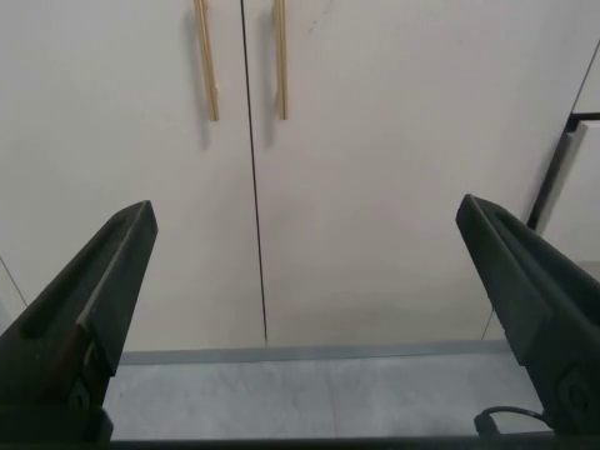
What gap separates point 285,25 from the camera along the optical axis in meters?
0.447

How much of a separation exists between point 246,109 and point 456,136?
0.274 metres

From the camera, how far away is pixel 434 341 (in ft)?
2.596

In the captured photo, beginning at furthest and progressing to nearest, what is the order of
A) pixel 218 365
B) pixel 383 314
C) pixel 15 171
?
pixel 218 365, pixel 383 314, pixel 15 171

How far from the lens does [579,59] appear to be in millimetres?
493

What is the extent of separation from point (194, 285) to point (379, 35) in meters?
0.457

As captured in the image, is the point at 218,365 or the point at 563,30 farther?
the point at 218,365

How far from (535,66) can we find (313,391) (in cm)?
65.4

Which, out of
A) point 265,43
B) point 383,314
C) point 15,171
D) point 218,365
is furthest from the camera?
point 218,365

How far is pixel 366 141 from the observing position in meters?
0.536

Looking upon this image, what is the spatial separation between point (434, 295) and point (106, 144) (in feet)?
1.860

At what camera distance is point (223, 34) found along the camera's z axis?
44.8cm

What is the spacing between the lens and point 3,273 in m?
0.624

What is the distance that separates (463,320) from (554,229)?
224 millimetres

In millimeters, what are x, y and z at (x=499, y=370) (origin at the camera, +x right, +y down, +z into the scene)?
(407, 298, 843)

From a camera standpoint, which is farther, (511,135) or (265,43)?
(511,135)

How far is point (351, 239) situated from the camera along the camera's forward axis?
24.77 inches

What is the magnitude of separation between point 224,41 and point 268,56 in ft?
0.169

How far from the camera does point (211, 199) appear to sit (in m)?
0.571

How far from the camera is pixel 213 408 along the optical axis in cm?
77.3

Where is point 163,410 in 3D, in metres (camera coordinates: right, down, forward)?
(-0.265, 0.359, 0.766)

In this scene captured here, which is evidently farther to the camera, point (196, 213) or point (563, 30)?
point (196, 213)

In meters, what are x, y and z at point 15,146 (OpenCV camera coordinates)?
(-0.369, -0.102, 0.507)
